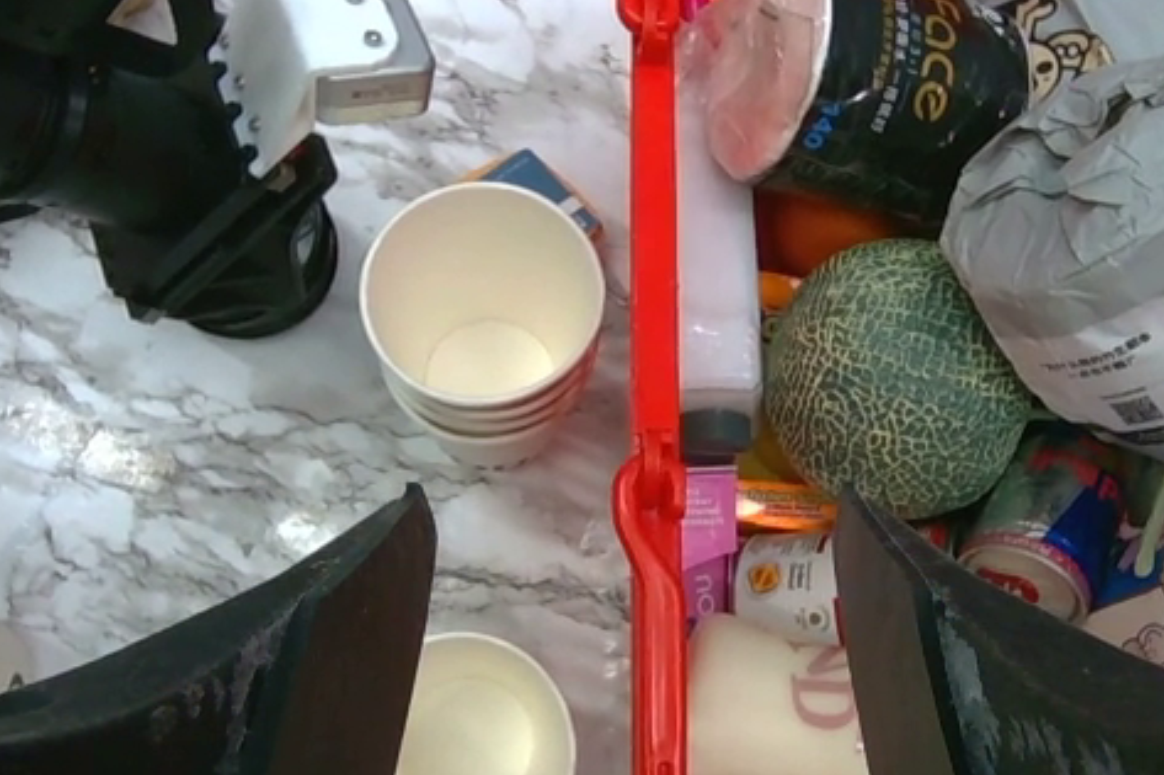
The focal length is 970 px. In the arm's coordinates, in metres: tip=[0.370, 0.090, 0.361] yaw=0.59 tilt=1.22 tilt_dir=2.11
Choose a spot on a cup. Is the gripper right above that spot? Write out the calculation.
Cup: at (486, 768)
Where the gripper would land: (555, 670)
Error right in the picture ≈ -0.030 m
Error up in the picture ≈ -0.043 m
Picture right, in the arm's axes = (cos(yaw), sin(yaw)) = (cos(0.59), sin(0.59)) = (0.831, 0.556)
Picture up, in the arm's axes = (-sin(yaw), cos(yaw)) = (-0.556, 0.831)
Move = error right × picture right + error up × picture up = -0.030 × (0.831, 0.556) + (-0.043) × (-0.556, 0.831) = (-0.001, -0.052) m
Goal = tip + move = (0.370, 0.090) + (-0.001, -0.052) = (0.369, 0.038) m
Length of the move = √((-0.001)² + (-0.052)²) = 0.052 m
Lined up (within 0.02 m)? 0.052 ≥ 0.02, so no
